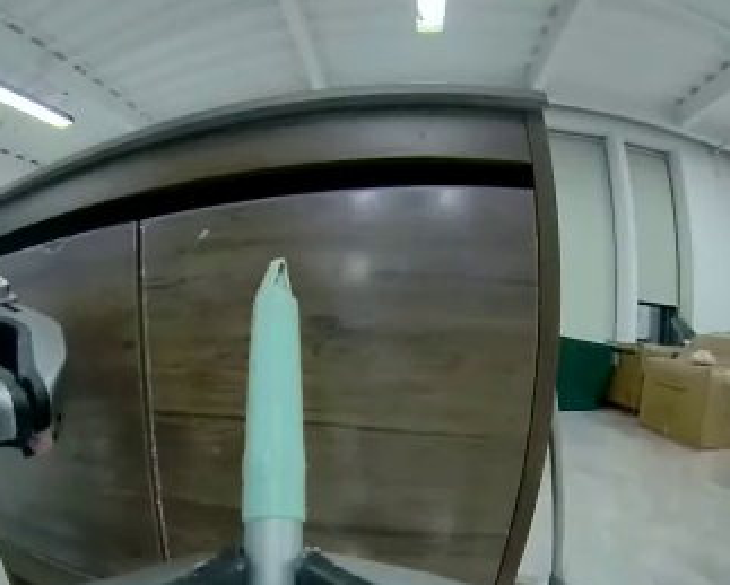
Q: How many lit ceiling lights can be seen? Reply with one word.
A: Two
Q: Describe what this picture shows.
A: A mint green, tapered gripper part points toward a dark wood-grain cabinet in a white room with ceiling lights and cardboard boxes.
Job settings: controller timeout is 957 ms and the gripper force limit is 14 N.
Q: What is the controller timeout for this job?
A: The controller timeout is 957 ms.
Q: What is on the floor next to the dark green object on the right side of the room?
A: Cardboard boxes are on the floor next to it.
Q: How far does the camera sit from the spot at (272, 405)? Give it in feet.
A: The distance from the camera to the spot at (272, 405) comes out to 0.4 feet.
